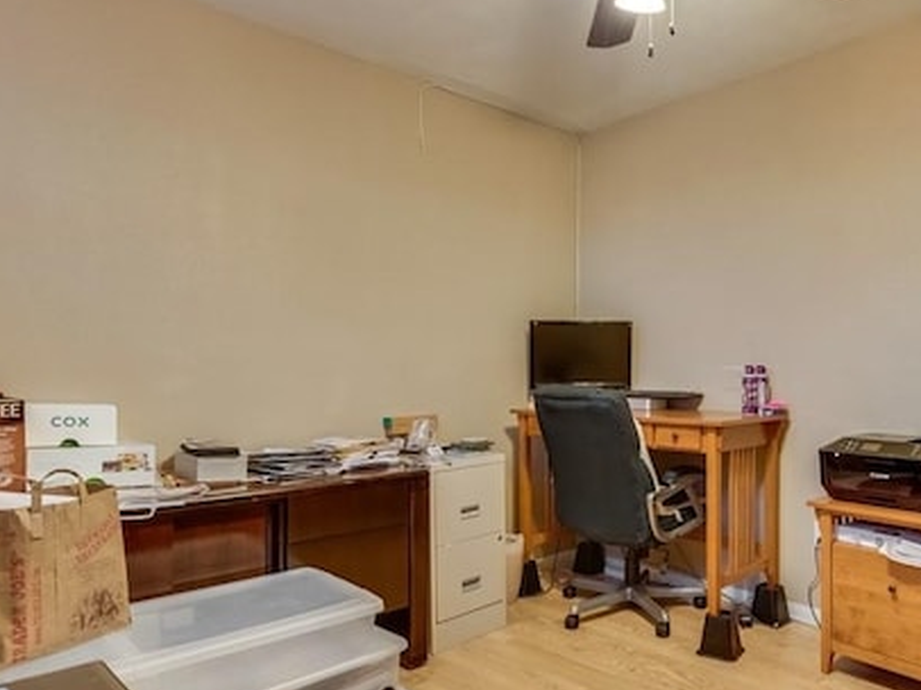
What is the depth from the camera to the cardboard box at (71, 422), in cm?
214.8
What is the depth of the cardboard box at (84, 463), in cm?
212.7
